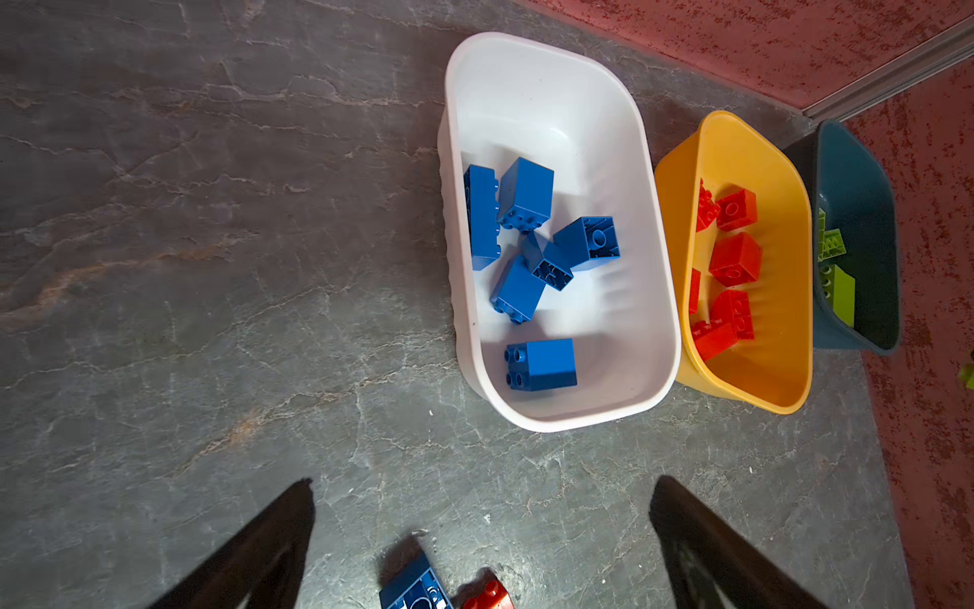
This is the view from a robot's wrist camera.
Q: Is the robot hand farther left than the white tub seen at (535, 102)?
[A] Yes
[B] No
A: [A]
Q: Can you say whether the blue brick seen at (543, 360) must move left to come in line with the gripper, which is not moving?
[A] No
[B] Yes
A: [B]
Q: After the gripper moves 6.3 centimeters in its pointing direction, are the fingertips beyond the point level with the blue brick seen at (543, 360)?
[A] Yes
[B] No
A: [B]
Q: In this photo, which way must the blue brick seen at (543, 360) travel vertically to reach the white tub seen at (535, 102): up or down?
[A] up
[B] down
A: [A]
